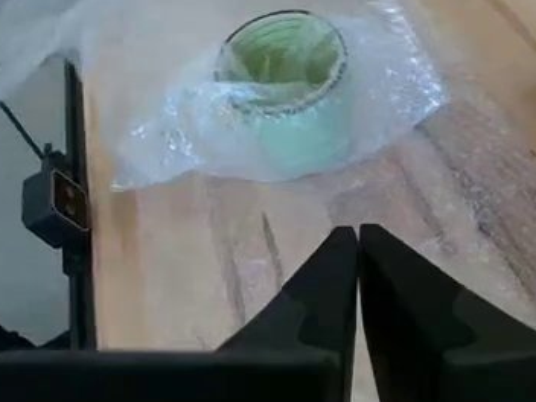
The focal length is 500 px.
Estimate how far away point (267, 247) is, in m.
0.369
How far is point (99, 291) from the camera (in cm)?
37.5
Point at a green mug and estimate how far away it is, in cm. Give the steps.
Location: (285, 54)
Edge pixels: (258, 18), (336, 164)
Size in the image = √((336 − 258)² + (164 − 18)²) = 166 px
Actual size ≈ 12.3 cm
Distance from the camera = focal length × actual size / size in the image = 500 × 12.3 / 166 = 37.0 cm
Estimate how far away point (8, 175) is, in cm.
157.3
